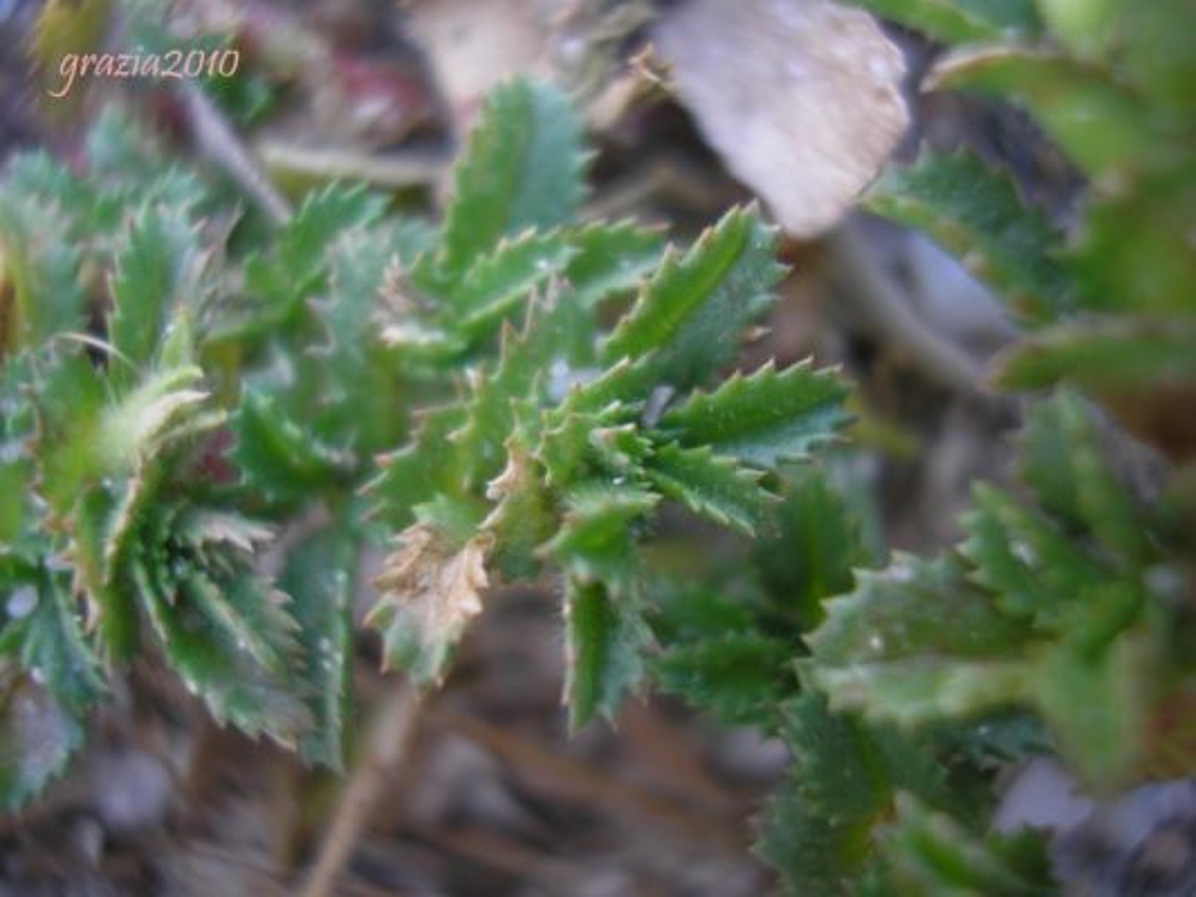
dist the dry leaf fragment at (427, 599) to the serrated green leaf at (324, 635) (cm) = 1.2
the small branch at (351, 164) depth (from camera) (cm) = 17.3
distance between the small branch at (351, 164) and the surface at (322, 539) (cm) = 3.3
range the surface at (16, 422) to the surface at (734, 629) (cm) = 5.3
